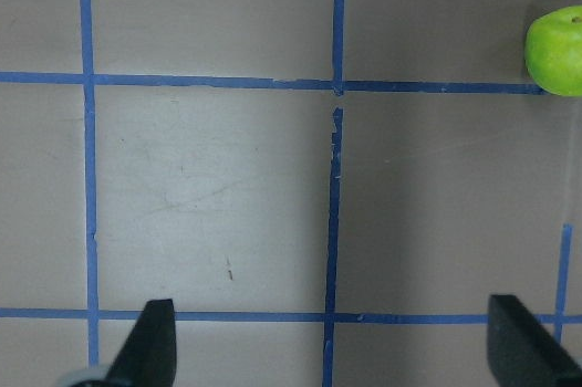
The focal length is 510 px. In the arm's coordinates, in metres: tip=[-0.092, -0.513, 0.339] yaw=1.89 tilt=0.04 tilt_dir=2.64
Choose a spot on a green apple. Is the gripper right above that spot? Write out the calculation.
Green apple: pixel (577, 49)
Going straight down, the gripper lands at: (292, 153)
Error right in the image ≈ 0.238 m
Error up in the image ≈ 0.092 m
Image right, in the arm's axes = (cos(yaw), sin(yaw)) = (cos(1.89), sin(1.89)) = (-0.314, 0.949)
Image up, in the arm's axes = (-sin(yaw), cos(yaw)) = (-0.949, -0.314)
Move = error right × image right + error up × image up = 0.238 × (-0.314, 0.949) + 0.092 × (-0.949, -0.314) = (-0.162, 0.197) m
New position = tip + move = (-0.092, -0.513) + (-0.162, 0.197) = (-0.254, -0.316) m
Length of the move = √((-0.162)² + 0.197²) = 0.255 m
Lined up (within 0.02 m)? 0.255 ≥ 0.02, so no
